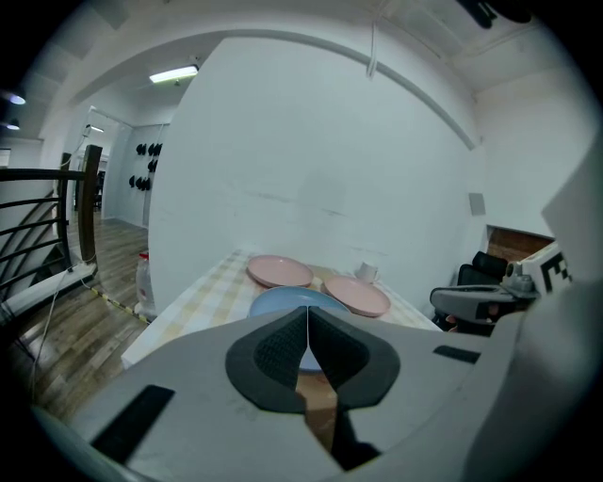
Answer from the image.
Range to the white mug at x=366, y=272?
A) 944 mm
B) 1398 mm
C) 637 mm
C
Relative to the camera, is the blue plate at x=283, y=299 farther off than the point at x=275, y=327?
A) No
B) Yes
B
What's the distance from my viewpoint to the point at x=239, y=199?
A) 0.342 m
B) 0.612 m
B
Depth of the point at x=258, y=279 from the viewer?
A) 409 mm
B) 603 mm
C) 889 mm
A
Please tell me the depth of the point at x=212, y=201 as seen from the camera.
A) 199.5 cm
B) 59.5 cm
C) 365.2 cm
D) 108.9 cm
B
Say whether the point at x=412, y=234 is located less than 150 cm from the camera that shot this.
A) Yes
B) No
A
